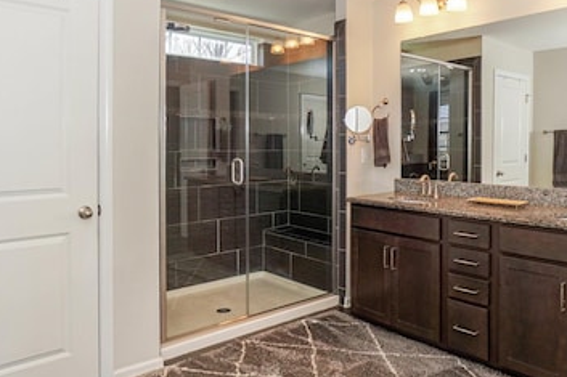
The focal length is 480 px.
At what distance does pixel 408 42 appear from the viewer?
3437 millimetres

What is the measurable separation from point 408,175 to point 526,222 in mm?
1284

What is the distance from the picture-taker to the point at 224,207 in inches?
146

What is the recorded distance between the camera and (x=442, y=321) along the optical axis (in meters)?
2.82

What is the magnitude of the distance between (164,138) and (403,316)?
189 cm

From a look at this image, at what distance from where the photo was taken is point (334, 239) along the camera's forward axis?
12.7ft

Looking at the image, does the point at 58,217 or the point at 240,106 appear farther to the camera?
the point at 240,106

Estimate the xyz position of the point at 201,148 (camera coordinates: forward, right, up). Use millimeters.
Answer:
(3476, -570, 293)

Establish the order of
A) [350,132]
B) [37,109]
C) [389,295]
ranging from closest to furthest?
[37,109]
[389,295]
[350,132]

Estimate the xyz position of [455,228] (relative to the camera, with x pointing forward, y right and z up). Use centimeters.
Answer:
(271, 99, -23)

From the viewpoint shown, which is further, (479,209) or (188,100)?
(188,100)

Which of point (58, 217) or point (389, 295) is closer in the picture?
point (58, 217)

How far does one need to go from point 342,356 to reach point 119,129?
5.87ft

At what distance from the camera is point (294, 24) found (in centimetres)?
467

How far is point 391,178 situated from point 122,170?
1.99 m

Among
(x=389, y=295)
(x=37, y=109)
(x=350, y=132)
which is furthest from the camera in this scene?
(x=350, y=132)

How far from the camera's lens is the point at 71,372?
2.56 meters

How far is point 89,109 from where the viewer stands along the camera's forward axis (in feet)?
8.21

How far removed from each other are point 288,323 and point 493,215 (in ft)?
5.46

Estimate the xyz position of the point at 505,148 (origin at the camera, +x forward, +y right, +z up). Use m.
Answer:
(2.96, 1.42, 0.26)

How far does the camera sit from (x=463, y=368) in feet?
8.64

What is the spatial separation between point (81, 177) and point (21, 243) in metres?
0.40

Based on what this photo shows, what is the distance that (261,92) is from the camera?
3657mm
